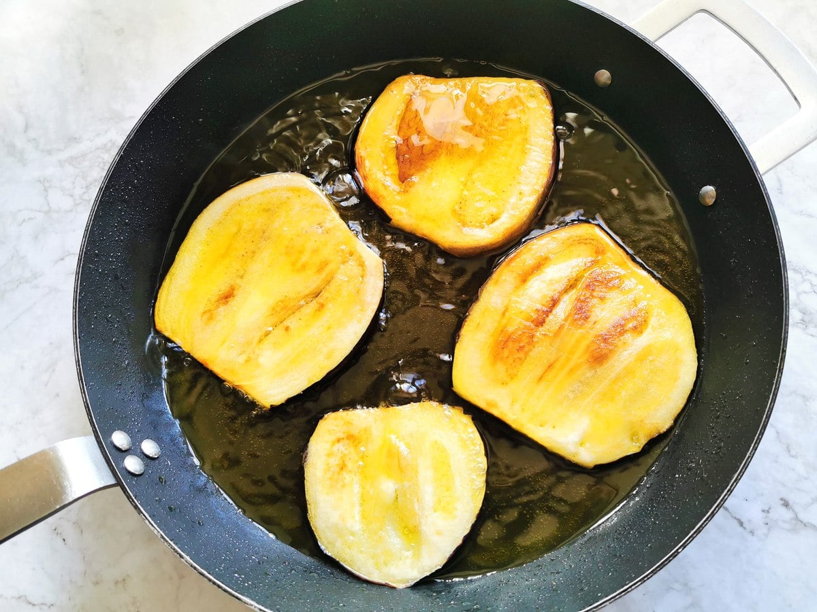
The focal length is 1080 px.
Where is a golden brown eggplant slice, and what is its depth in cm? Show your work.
Location: (576, 347)
Edges: (483, 289), (679, 411)
Size in the image = √((679 - 483)² + (411 - 289)²) = 231 px
Real size ≈ 9.8 cm
Distance from the camera = focal length · real size / size in the image = 1080 · 9.8 / 231 = 45.8 cm
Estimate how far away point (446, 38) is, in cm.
49.2
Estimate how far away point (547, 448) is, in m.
0.458
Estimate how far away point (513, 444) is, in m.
0.461
